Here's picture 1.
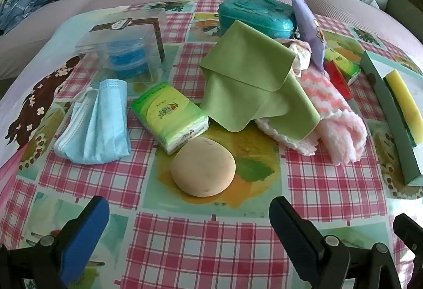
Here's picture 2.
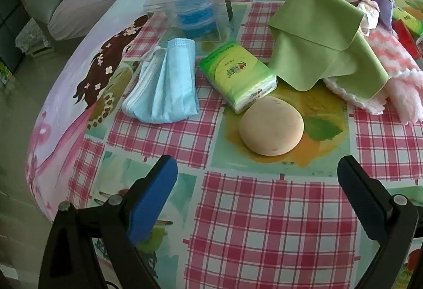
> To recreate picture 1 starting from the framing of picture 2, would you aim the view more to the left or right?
right
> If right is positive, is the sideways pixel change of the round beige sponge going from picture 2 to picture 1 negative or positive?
negative
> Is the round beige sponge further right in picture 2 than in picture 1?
yes
